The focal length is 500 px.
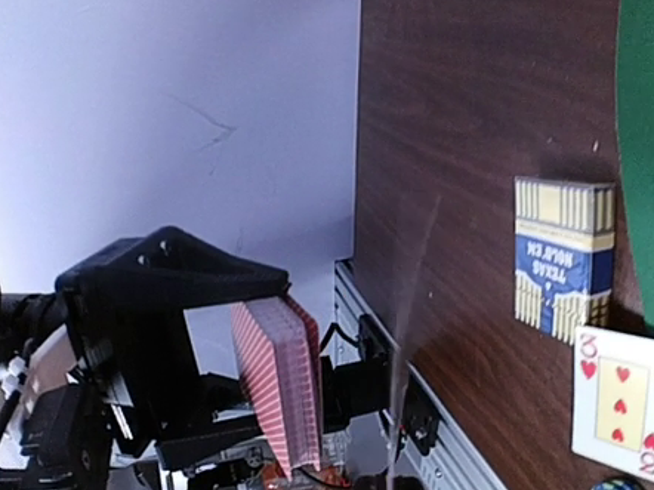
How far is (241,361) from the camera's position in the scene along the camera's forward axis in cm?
23.6

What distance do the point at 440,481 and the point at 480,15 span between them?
0.446 m

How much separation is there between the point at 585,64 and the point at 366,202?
1.212 ft

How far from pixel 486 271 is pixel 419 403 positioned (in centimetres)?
19.6

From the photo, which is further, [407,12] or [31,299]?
[407,12]

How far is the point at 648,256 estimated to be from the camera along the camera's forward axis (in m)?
0.213

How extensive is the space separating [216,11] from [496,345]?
18.52 inches

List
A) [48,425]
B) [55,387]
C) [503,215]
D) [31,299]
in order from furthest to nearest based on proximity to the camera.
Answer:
[503,215]
[31,299]
[55,387]
[48,425]

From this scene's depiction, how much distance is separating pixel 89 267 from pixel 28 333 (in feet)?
0.227

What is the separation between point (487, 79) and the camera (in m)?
0.328

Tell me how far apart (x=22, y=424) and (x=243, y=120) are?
0.503 metres

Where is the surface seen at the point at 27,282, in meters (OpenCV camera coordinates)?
(-0.415, 0.053, 0.611)

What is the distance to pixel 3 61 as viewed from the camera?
0.484 meters

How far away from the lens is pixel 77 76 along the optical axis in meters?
0.524

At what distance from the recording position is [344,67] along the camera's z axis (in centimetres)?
60.5

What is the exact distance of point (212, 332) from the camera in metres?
0.729

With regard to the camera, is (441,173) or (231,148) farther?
(231,148)

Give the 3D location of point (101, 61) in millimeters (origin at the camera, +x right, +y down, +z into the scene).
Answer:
(-270, -211, 525)

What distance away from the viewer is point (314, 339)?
0.592ft

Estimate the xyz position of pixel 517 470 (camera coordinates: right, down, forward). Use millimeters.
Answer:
(147, 181, 352)

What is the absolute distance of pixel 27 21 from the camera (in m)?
0.474

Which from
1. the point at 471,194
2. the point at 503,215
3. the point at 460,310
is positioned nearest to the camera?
the point at 503,215

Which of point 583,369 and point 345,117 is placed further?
point 345,117
